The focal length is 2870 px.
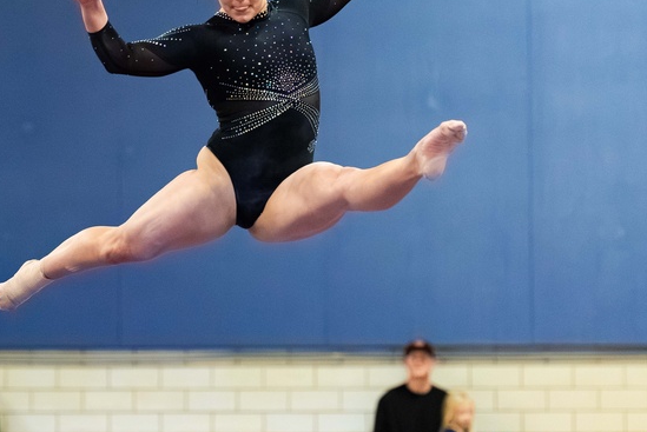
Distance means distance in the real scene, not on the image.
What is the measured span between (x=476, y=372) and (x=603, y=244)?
49.7 inches

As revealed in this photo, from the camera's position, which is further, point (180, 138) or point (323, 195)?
point (180, 138)

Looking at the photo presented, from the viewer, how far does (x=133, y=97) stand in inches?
770

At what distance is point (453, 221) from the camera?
19.6 m

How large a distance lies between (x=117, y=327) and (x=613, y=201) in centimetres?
352

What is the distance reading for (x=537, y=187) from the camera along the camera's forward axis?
19747 mm

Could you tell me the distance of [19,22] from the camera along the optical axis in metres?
19.7

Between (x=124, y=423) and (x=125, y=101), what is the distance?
220cm

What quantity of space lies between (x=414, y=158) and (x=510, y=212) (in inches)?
402

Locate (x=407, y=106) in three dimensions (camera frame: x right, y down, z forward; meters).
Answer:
(0.57, -0.75, 19.69)

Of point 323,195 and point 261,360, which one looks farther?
point 261,360

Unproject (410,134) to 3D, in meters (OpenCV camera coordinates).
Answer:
(0.60, -0.56, 19.62)

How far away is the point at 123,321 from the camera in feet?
64.1

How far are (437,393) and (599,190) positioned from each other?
210 cm

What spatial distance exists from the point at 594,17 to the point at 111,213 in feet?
12.0

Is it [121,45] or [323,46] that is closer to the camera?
[121,45]

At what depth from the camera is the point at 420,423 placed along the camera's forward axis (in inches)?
734

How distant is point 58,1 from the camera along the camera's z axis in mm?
19740

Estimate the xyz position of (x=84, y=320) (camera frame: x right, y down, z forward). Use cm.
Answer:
(-163, 72, 1950)

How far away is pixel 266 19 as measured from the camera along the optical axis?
34.6 feet

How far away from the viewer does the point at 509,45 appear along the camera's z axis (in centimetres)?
1986
